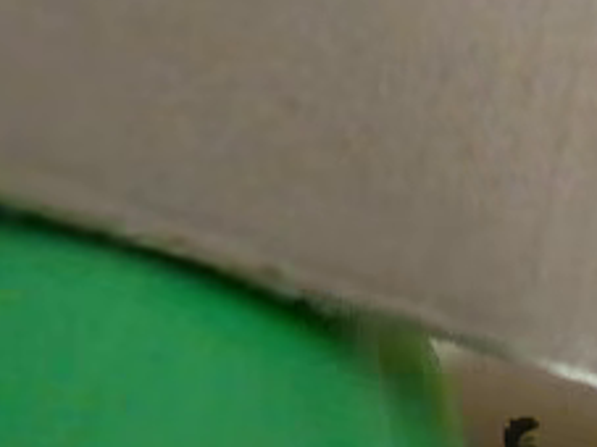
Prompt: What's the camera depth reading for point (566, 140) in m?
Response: 0.069 m

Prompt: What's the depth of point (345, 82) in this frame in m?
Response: 0.065 m

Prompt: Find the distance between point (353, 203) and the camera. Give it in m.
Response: 0.064 m

